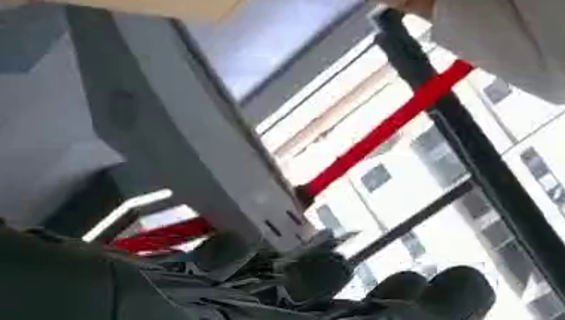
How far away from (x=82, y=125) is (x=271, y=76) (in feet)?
4.21

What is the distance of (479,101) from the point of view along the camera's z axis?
3.61 metres

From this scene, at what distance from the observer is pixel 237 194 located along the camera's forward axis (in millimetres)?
1396

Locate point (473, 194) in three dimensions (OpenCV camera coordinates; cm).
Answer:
(111.1, 19.7, 369.1)

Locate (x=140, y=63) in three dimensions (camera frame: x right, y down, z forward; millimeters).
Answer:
(-316, -218, 1448)

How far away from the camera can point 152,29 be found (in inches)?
62.14

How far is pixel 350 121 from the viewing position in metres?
4.15

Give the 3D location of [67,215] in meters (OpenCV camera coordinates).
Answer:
(-1.124, 0.285, 3.465)

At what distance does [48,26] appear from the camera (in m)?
1.97

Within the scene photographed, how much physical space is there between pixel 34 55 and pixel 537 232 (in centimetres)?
262.3

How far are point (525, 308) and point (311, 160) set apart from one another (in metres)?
1.62

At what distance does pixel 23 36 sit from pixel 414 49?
224.7 centimetres

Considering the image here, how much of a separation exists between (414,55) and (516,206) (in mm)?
999

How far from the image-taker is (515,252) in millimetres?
3611

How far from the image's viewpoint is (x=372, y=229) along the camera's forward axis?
4035 mm

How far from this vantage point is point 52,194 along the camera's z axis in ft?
10.59

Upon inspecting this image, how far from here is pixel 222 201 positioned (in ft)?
4.52

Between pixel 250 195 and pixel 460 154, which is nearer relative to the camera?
pixel 250 195

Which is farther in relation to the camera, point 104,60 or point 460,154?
point 460,154

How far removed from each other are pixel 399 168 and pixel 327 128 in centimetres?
57.5
